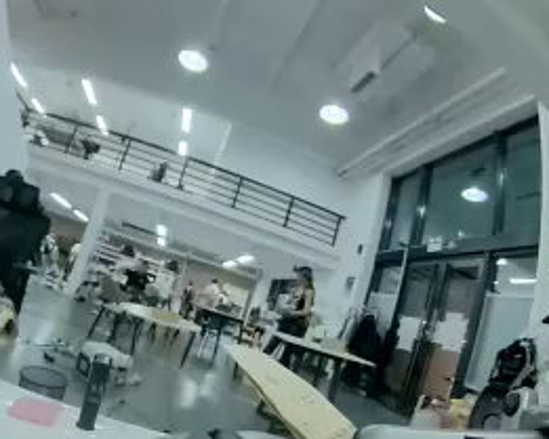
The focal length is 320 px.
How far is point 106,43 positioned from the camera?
5.825m

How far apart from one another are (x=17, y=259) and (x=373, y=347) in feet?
17.401

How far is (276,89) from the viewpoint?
657.6 cm

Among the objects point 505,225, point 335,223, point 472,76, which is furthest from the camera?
point 335,223

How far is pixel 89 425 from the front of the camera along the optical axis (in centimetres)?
54.4

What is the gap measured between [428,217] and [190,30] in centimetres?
552.6

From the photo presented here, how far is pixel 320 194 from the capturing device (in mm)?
7562

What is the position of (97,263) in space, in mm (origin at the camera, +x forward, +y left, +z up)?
(5774, 3576, -833)

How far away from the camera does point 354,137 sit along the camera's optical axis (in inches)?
282.85

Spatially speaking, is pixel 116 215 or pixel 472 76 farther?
pixel 116 215

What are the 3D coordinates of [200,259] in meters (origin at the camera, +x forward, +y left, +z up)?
(6.571, 1.552, -0.836)

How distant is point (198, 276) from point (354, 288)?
318.8 centimetres

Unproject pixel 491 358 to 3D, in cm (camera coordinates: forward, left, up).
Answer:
(346.4, -276.7, -160.3)

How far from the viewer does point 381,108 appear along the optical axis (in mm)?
6320

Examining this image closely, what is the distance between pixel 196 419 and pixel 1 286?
156.7 cm

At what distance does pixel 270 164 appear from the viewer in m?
7.430

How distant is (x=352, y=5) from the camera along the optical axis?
15.481 feet

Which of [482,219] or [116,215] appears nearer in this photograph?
[482,219]

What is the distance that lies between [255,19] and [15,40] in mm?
5519

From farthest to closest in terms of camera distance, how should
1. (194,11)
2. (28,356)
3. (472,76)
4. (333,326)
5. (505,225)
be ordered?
(333,326) > (194,11) > (472,76) > (505,225) > (28,356)

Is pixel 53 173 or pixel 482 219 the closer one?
pixel 482 219

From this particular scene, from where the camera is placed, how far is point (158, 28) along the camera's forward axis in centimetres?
557.1

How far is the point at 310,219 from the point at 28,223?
20.501ft
